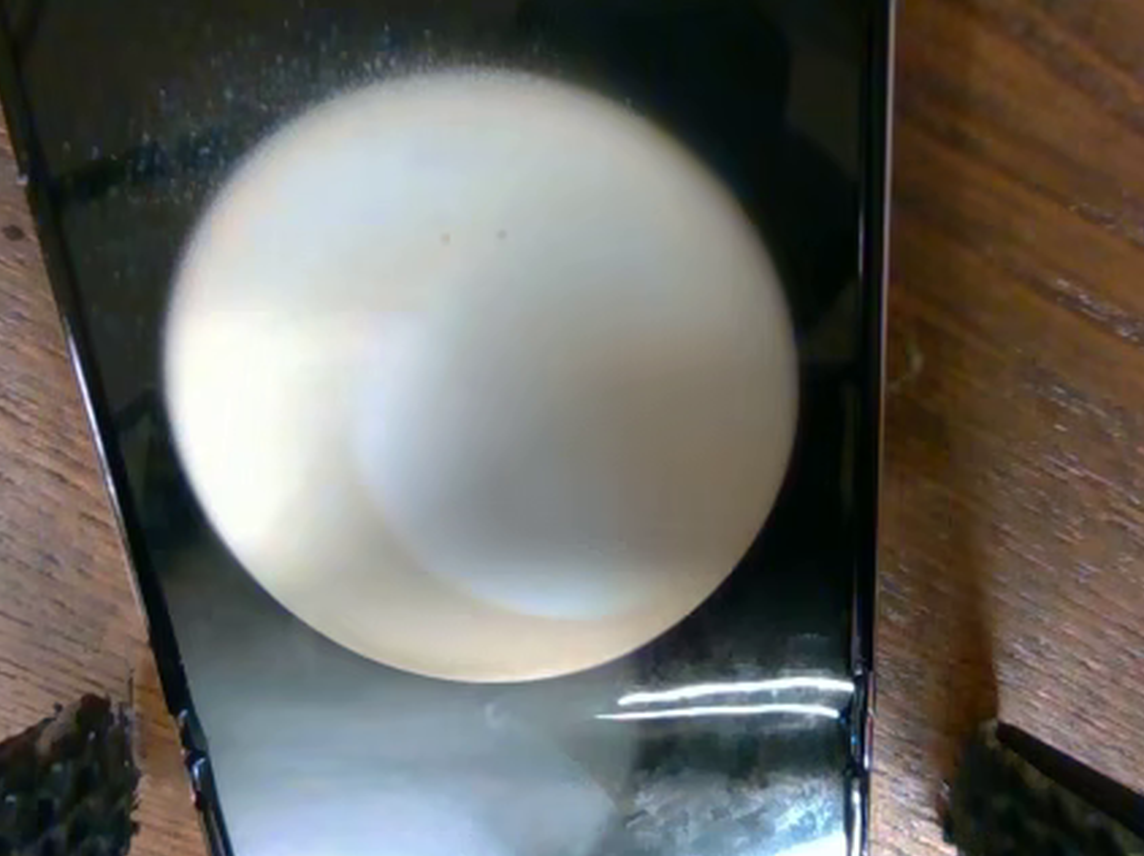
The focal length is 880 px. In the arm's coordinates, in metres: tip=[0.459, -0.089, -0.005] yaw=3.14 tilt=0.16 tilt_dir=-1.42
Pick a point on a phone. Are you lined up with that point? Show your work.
Phone: at (627, 795)
Where the gripper would land: (554, 721)
Error right in the image ≈ 0.009 m
Error up in the image ≈ -0.010 m
Image right, in the arm's axes = (cos(yaw), sin(yaw)) = (cos(3.14), sin(3.14)) = (-1.000, 0.002)
Image up, in the arm's axes = (-sin(yaw), cos(yaw)) = (-0.002, -1.000)
Move = error right × image right + error up × image up = 0.009 × (-1.000, 0.002) + (-0.010) × (-0.002, -1.000) = (-0.009, 0.010) m
New position = tip + move = (0.459, -0.089) + (-0.009, 0.010) = (0.450, -0.079) m
Length of the move = √((-0.009)² + 0.010²) = 0.013 m
Lined up (within 0.02 m)? 0.013 < 0.02, so yes
